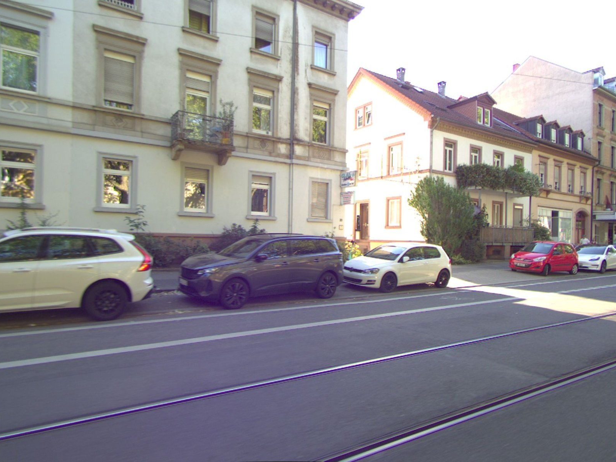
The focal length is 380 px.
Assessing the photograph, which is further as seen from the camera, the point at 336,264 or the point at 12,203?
the point at 12,203

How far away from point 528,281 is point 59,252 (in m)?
14.8

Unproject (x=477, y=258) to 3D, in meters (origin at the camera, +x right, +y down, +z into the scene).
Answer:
(10.09, 1.56, 23.15)

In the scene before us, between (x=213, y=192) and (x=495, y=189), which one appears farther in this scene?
(x=495, y=189)

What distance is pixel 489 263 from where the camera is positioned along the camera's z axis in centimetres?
2046

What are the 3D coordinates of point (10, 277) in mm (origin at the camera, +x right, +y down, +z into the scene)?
(-5036, 754, 6147)

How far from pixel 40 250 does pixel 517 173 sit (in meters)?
26.8

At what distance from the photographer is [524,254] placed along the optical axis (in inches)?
722

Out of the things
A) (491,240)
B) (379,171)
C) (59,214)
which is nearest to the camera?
(59,214)

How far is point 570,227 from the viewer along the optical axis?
33666mm

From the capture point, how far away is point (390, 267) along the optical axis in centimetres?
1197

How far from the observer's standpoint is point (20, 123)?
11.5 meters

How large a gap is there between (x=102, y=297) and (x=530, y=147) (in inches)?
1248

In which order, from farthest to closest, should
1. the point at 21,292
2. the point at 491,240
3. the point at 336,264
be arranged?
1. the point at 491,240
2. the point at 336,264
3. the point at 21,292

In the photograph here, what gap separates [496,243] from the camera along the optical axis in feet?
89.3

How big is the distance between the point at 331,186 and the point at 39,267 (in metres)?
13.8

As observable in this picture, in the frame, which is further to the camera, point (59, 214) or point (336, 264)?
point (59, 214)

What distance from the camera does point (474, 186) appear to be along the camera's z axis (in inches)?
952

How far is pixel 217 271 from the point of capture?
8.37 m

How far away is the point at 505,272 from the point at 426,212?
6.21m

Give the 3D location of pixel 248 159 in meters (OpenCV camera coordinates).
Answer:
(-2.55, -2.96, 16.12)

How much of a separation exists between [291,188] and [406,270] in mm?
6967

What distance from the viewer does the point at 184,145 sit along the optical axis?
47.3ft
